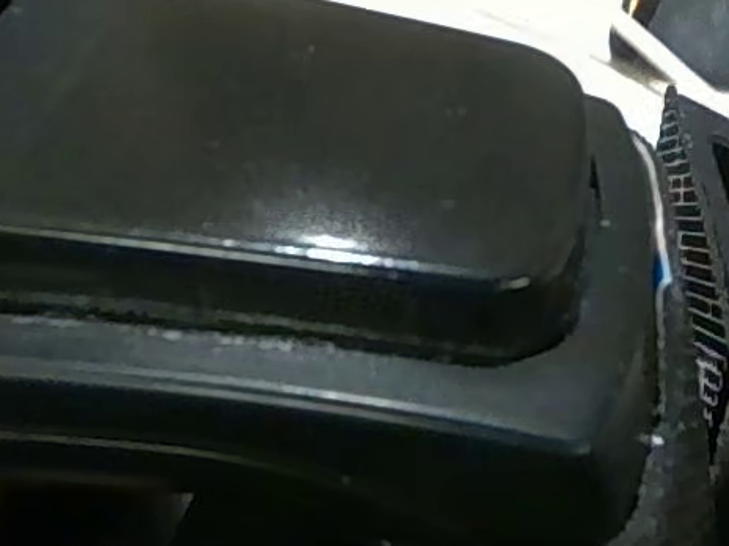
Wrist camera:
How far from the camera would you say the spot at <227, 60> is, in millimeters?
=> 76 millimeters.
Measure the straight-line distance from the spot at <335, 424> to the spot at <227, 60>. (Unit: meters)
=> 0.030 meters.
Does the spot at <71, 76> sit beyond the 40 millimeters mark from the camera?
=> Yes.
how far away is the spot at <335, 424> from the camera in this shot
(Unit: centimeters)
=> 6.3 centimeters.
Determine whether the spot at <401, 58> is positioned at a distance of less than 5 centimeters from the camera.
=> No.
